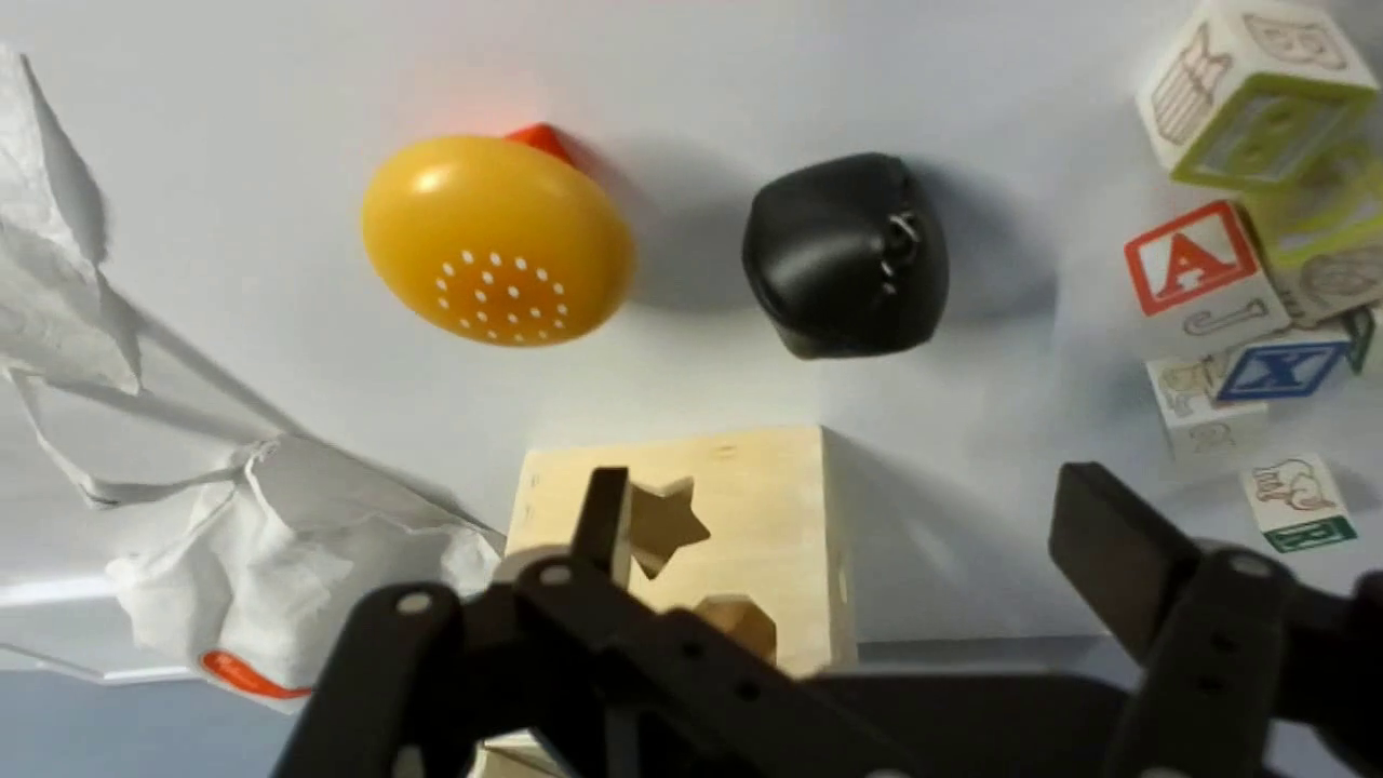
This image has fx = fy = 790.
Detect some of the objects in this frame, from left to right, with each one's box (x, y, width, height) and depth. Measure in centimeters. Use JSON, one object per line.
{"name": "white plastic bag", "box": [107, 437, 391, 274], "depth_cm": 39.5}
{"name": "yellow salt shaker toy", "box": [362, 125, 272, 222], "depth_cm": 19.4}
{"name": "wooden shape sorter box", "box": [486, 427, 370, 342], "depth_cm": 32.7}
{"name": "red block", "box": [505, 123, 71, 44], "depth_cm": 22.4}
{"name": "alphabet block", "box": [1125, 200, 165, 159], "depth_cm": 22.3}
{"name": "alphabet block", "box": [1137, 0, 242, 190], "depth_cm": 17.1}
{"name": "alphabet block", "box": [1145, 359, 122, 103], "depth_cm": 27.4}
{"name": "alphabet block", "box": [1206, 321, 145, 81], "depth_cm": 24.3}
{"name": "alphabet block", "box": [1240, 454, 118, 99], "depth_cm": 33.1}
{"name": "alphabet block", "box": [1243, 139, 140, 187], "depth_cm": 20.7}

